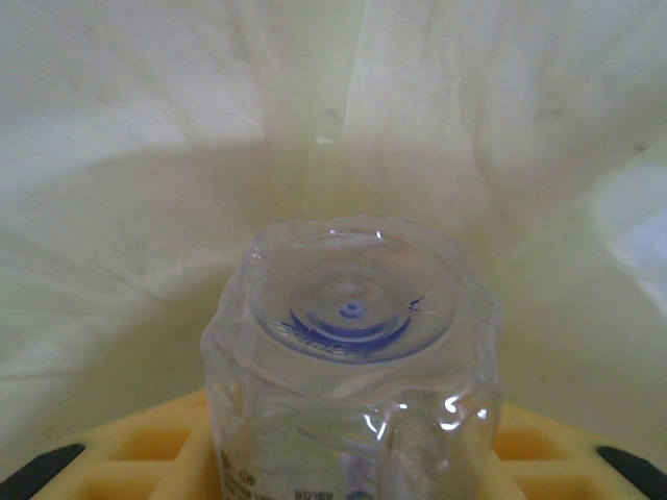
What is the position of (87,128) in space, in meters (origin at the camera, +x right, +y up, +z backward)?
(-0.069, 0.035, -0.115)

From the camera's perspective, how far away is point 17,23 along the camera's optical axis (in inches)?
3.34

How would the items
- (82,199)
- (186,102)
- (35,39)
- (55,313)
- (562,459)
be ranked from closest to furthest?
(562,459), (35,39), (186,102), (82,199), (55,313)

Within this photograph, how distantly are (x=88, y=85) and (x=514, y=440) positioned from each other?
123 millimetres

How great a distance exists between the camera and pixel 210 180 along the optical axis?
14.3 centimetres

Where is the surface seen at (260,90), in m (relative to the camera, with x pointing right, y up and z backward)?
(-0.019, 0.043, -0.108)

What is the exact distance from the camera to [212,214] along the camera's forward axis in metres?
0.157

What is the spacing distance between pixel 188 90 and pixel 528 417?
0.357ft

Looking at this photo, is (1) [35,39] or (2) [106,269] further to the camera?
(2) [106,269]

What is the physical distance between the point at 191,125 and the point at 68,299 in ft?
0.320

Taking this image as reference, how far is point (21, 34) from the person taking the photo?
0.087 meters

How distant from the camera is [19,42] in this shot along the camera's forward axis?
0.088 metres

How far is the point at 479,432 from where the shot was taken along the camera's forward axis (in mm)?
68

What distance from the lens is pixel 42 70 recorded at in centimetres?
9.5

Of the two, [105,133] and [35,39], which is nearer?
[35,39]

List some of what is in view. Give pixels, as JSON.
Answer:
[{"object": "clear plastic bottle", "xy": [349, 345]}]

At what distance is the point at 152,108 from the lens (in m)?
0.113

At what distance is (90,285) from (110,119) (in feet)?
0.271
